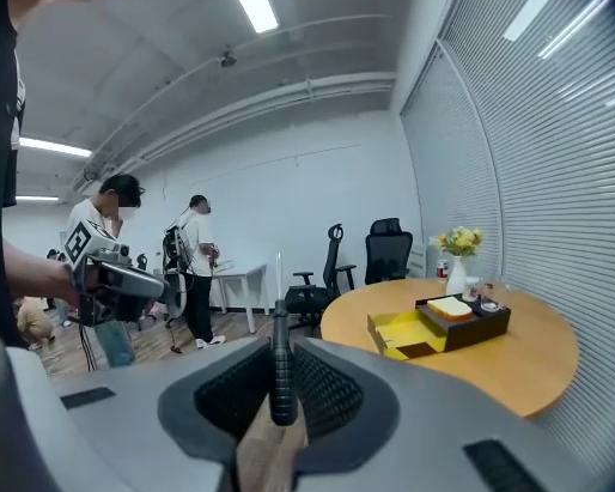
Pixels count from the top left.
Locate a black-handled screwdriver and estimate the distance from the camera (m).

[280, 371], 0.09 metres

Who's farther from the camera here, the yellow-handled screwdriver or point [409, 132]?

Not visible.

Point to any container.

[408, 335]

